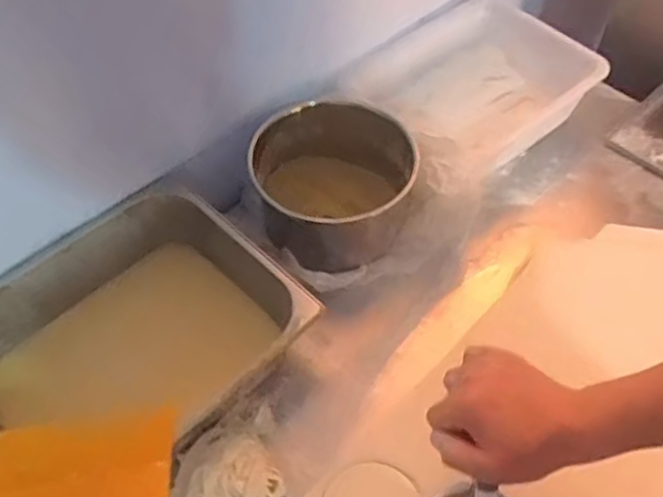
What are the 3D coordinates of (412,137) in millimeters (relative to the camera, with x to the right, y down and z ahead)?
(99, -137, 811)

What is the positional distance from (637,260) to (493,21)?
429 millimetres

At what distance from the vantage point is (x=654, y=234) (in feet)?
2.731

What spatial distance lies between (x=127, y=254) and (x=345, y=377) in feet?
0.938

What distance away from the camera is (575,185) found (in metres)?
0.885

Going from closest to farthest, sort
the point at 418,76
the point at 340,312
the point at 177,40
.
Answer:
the point at 177,40
the point at 340,312
the point at 418,76

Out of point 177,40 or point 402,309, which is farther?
point 402,309

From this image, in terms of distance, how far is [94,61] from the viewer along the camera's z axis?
675 mm

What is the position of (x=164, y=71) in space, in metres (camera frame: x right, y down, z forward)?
(-0.180, -0.191, 0.717)

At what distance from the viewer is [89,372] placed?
0.707 m

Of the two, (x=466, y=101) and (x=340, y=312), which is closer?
(x=340, y=312)

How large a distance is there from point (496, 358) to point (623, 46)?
0.974m

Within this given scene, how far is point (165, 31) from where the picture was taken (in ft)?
2.240

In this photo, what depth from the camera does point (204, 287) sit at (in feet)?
2.517

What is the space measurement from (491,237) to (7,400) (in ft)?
1.940

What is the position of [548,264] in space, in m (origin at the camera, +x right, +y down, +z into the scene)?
(0.270, 0.021, 0.824)

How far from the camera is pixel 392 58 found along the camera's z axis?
3.211 feet

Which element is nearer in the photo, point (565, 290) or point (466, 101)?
point (565, 290)

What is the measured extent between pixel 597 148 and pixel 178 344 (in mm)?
637

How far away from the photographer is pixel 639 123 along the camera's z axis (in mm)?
1005

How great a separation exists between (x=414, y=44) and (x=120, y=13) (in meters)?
0.481

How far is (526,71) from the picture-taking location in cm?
101.7

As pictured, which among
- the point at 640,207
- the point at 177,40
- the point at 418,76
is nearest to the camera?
the point at 177,40
